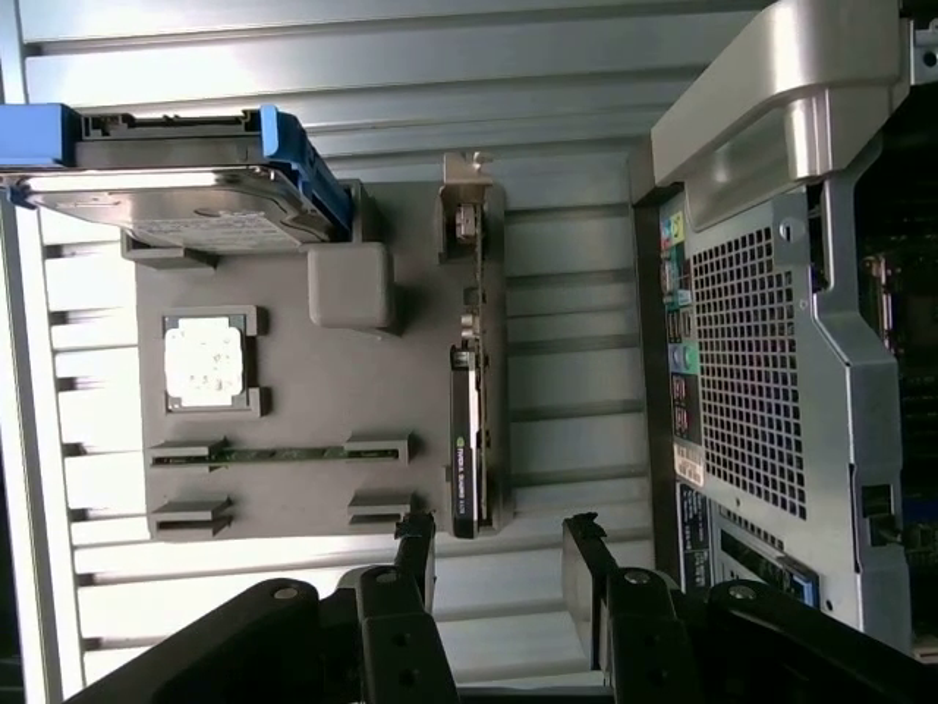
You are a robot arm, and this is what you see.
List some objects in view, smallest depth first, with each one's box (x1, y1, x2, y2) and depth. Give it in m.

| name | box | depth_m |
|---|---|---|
| gray plastic block | [308, 242, 394, 330] | 0.202 |
| hard drive | [18, 166, 330, 254] | 0.232 |
| gray plastic block | [120, 232, 218, 270] | 0.298 |
| gray plastic block | [145, 440, 226, 474] | 0.316 |
| gray plastic block | [340, 179, 385, 242] | 0.318 |
| gray plastic block | [152, 499, 232, 540] | 0.318 |
| gray plastic block | [344, 433, 412, 465] | 0.319 |
| gray plastic block | [347, 493, 416, 525] | 0.323 |
| CPU processor | [163, 308, 261, 415] | 0.324 |

